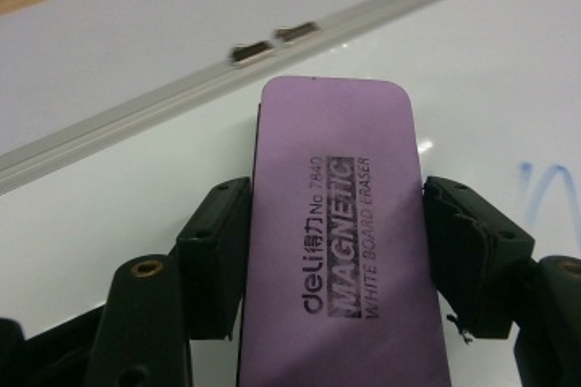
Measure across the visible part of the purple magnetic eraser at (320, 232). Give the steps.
True size ≈ 4.3 cm
Edge pixels: (251, 232), (424, 232)
Apparent size = 424 − 251 = 173 px
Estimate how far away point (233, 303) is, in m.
0.077
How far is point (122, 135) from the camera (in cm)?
14.9
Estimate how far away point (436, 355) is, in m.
0.076
